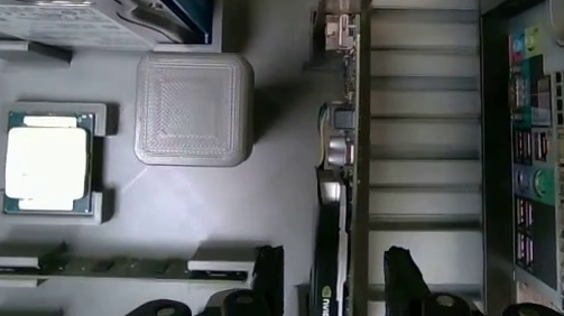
[request] Would the grey parts tray @ (193, 122) make it through a 0.049m-wide passage?
[reply] Yes.
[request] Let me know the depth of the grey parts tray @ (193, 122). [m] Number only.
[reply] 0.11
